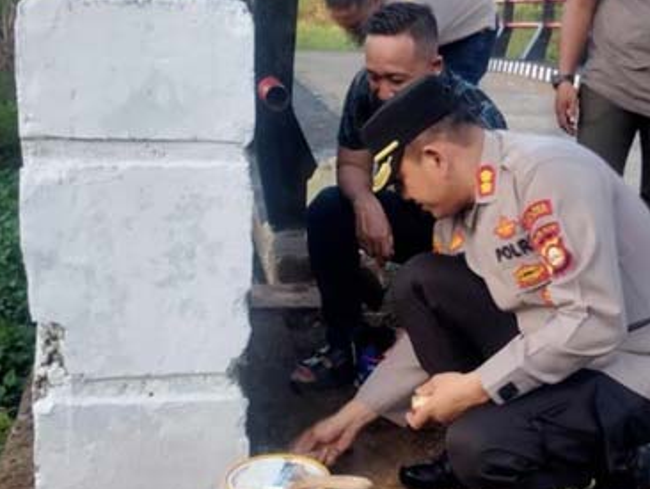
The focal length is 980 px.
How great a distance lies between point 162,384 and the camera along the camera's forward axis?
213 centimetres

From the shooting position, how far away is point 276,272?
3734 millimetres

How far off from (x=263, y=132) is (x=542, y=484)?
5.73 ft

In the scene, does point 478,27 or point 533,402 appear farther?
point 478,27

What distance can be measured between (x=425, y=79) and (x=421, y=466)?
94cm

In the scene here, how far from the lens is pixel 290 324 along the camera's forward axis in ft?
11.3

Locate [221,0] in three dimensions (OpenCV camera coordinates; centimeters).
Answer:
(-20, -48, 193)

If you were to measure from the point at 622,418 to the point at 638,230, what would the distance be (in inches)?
16.6

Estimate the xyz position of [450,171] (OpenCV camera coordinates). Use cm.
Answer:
(28, -16, 215)

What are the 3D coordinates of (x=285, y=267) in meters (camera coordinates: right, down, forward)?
(-0.15, 0.09, 3.68)

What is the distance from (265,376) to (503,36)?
12731mm

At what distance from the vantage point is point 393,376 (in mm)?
2495

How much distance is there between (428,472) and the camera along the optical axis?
2360 mm

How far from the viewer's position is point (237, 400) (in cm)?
214

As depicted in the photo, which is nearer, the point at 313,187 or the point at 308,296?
the point at 308,296

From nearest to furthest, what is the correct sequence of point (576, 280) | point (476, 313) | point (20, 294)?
point (576, 280), point (476, 313), point (20, 294)

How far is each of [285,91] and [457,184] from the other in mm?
1338

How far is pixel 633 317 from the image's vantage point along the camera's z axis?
2168 mm

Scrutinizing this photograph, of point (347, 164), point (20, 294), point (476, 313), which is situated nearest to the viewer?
point (476, 313)

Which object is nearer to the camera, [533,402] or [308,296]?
[533,402]

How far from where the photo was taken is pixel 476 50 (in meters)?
3.53

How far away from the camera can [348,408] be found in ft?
8.09

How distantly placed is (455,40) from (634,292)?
1556mm
